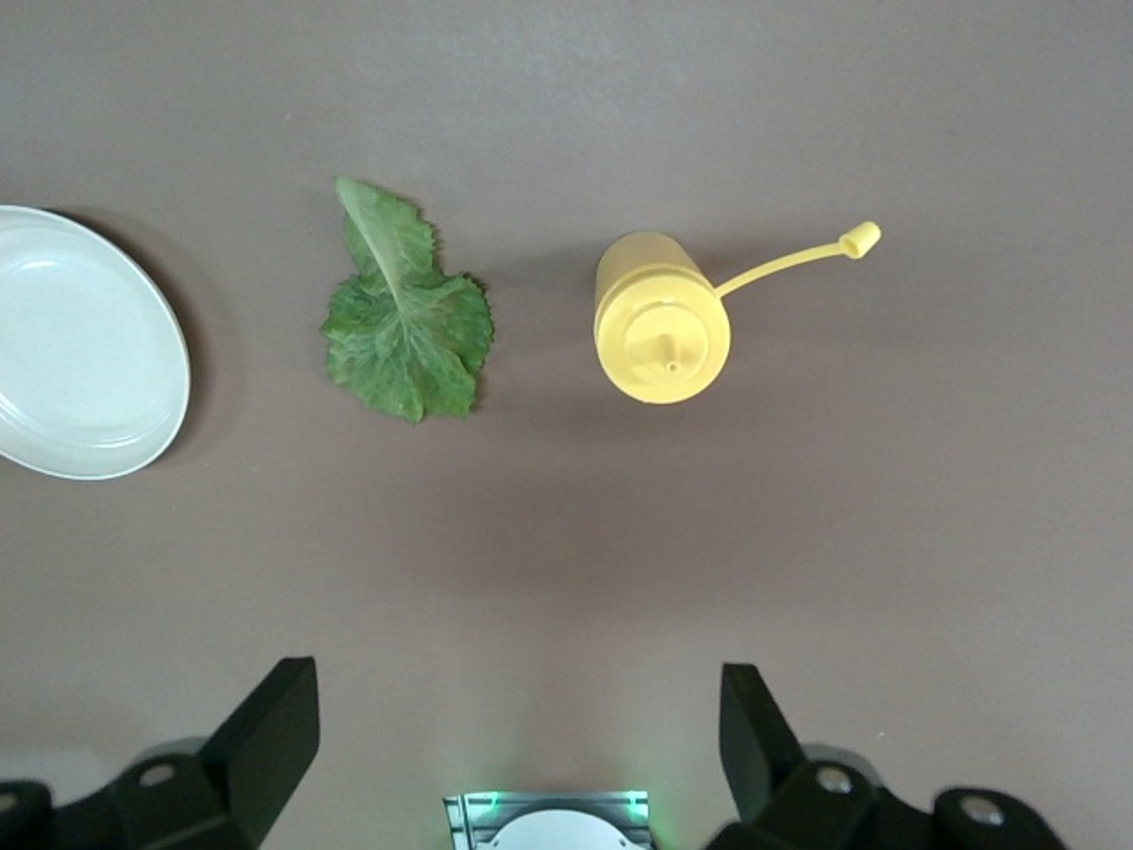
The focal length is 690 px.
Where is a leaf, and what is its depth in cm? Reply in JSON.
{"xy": [408, 328], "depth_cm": 46.6}
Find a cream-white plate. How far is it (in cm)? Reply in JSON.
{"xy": [92, 344], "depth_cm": 49.6}
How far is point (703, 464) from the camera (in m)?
0.516
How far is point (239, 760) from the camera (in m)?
0.115
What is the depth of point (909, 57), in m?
0.407
